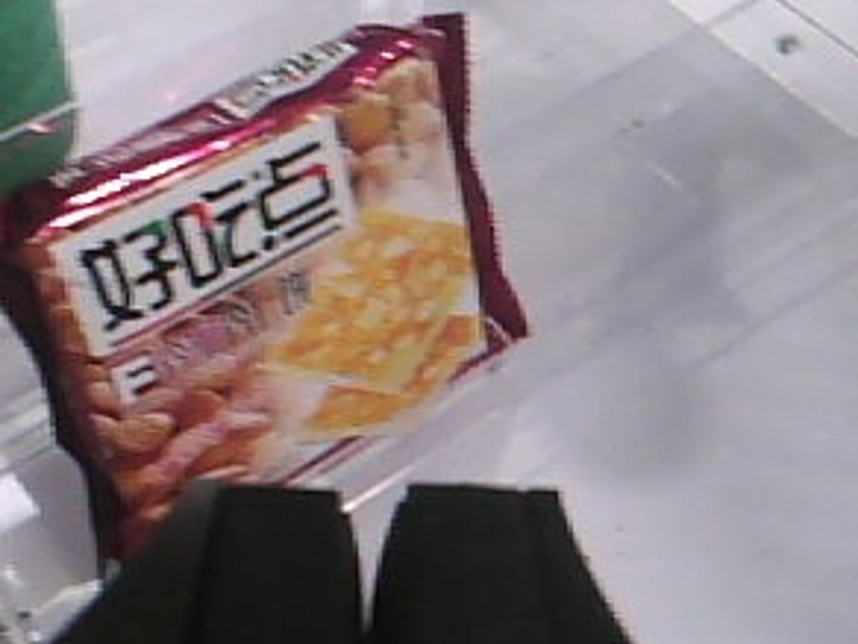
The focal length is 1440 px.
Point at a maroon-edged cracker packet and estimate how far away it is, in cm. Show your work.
Position in the image: (248, 289)
Endpoints: (45, 384), (480, 183)
Span in pixels = sqrt((480 - 45)^2 + (384 - 183)^2) = 479 px
Physical span ≈ 13.6 cm
Distance = focal length * physical span / span in pixels = 1440 * 13.6 / 479 = 40.9 cm
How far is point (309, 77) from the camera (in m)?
0.380
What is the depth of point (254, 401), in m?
0.393
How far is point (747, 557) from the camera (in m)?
0.423
